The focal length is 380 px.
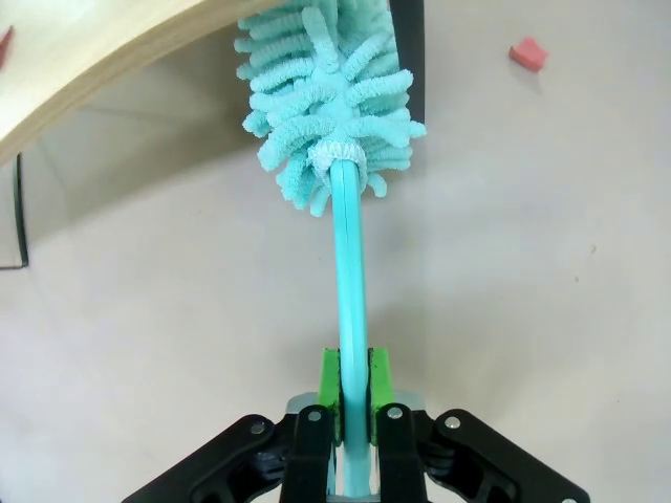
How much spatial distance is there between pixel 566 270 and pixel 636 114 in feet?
0.373

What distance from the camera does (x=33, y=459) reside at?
15.81 inches

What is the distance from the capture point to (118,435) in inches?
12.39

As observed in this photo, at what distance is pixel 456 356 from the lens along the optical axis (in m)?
0.213

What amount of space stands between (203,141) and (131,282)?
0.431 feet

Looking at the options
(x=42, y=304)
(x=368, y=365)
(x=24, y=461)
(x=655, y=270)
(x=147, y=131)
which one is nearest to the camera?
(x=368, y=365)

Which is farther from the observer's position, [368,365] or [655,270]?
[655,270]

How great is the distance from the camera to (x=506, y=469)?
0.244 feet

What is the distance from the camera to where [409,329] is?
8.75 inches

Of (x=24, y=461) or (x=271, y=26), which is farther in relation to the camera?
(x=24, y=461)

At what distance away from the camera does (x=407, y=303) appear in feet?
0.729

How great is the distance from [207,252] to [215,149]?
0.244 feet

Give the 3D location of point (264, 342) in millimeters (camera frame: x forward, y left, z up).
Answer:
(254, 41, -55)

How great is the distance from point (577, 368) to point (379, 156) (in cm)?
17.3

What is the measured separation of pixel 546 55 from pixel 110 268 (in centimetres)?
36.8

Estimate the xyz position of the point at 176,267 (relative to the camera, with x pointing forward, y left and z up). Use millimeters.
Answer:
(276, 112, -4)

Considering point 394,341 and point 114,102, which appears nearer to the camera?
point 394,341

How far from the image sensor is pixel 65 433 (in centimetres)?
35.1

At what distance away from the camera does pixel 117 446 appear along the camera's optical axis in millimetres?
317

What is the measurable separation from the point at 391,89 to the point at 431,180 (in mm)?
96

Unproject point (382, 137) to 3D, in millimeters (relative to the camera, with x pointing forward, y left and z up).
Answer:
(134, -21, 45)

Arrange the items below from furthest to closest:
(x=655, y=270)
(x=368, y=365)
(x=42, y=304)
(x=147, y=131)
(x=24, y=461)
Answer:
(x=24, y=461) > (x=42, y=304) > (x=147, y=131) > (x=655, y=270) > (x=368, y=365)

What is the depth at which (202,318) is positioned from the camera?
270 mm
